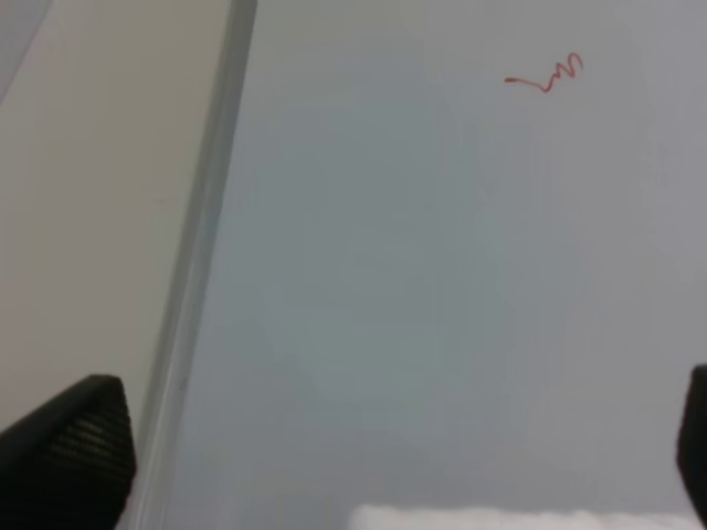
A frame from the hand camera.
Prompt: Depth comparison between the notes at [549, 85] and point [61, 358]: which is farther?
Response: The notes at [549, 85].

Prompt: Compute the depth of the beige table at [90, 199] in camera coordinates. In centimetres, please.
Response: 44 cm.

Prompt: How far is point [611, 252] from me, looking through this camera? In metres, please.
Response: 0.41 m.

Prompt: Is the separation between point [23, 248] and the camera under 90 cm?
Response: Yes.

